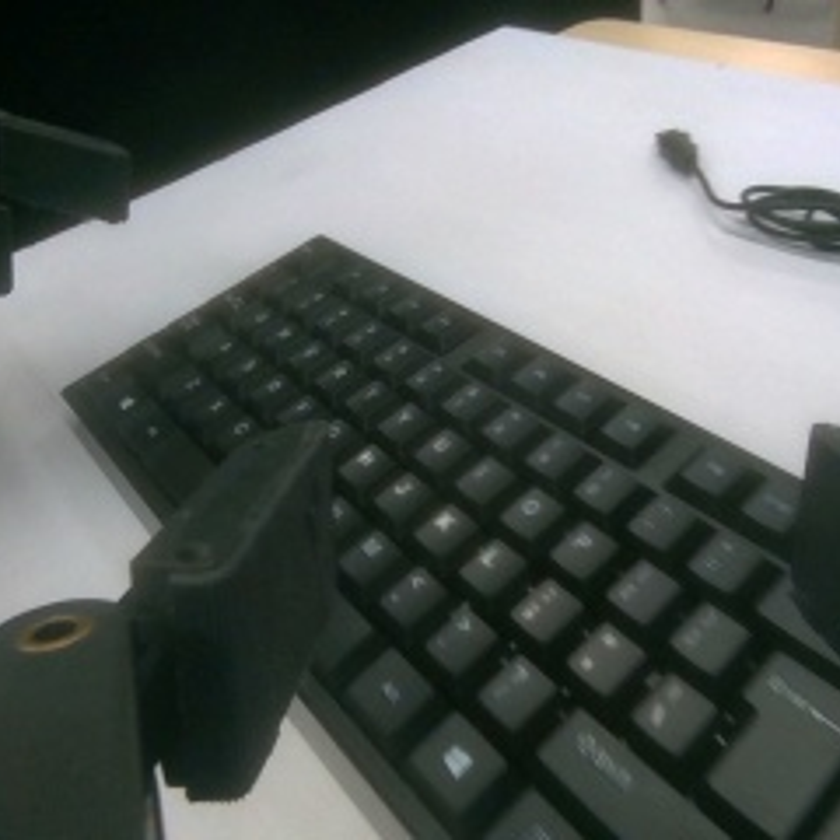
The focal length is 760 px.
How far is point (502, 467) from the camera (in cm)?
21.6
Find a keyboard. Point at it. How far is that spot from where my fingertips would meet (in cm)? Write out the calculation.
Where the fingertips would meet: at (555, 478), depth ~ 11.2 cm
Keyboard: at (575, 680), depth ~ 16.9 cm
Ahead = object depth - fingertip depth = 16.9 - 11.2 = 5.7 cm
Right of the fingertips ~ 0.9 cm
Down from the fingertips ~ 4.9 cm
Straight-line distance = sqrt(ahead**2 + right**2 + down**2) = sqrt(5.7**2 + 0.9**2 + 4.9**2) = 7.6 cm
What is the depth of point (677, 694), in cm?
16.2
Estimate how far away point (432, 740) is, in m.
0.16
